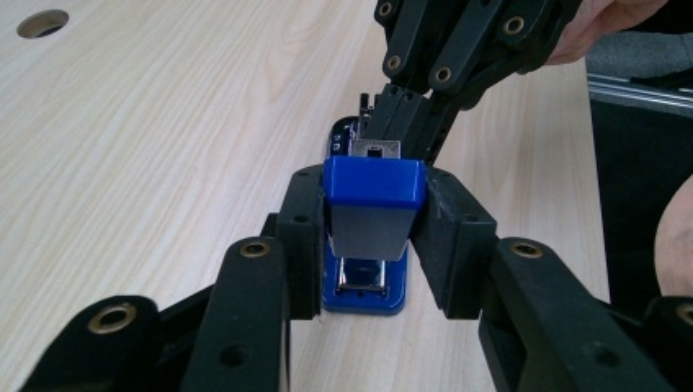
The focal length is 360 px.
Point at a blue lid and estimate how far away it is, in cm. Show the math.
Position in the image: (373, 183)
Edges: (323, 179), (424, 184)
Size in pixels = √((424 - 323)² + (184 - 179)²) = 101 px
Physical size ≈ 2.5 cm
Depth = focal length × physical size / size in pixels = 360 × 2.5 / 101 = 8.9 cm
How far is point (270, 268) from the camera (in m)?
0.07
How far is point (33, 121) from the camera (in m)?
0.28
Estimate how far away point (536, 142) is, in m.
0.25
